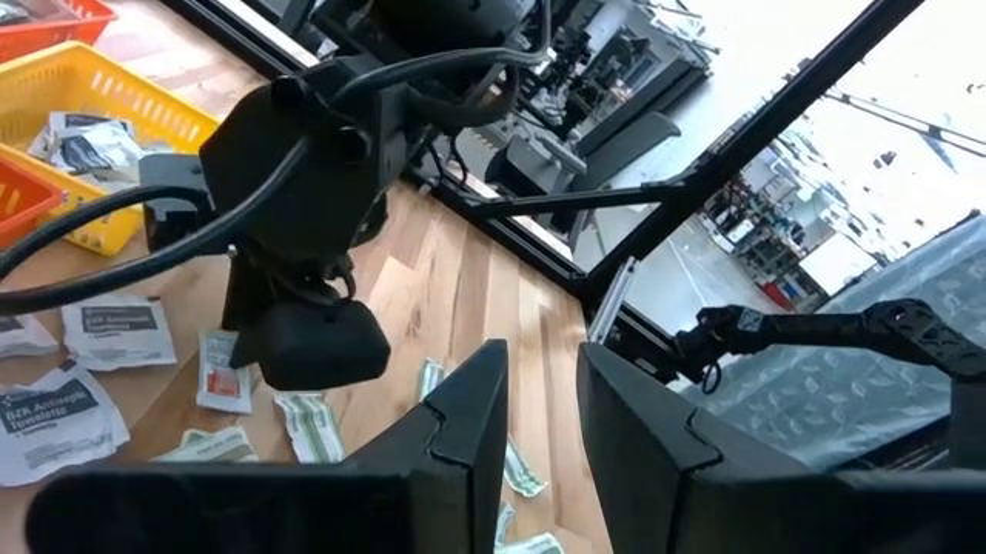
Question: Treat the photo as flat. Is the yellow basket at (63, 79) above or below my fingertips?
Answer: above

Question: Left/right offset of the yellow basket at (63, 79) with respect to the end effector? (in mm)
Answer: left: 327

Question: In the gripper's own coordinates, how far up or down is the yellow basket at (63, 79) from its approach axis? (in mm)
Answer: up: 71

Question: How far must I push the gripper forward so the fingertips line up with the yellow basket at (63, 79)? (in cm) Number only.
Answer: 29.3

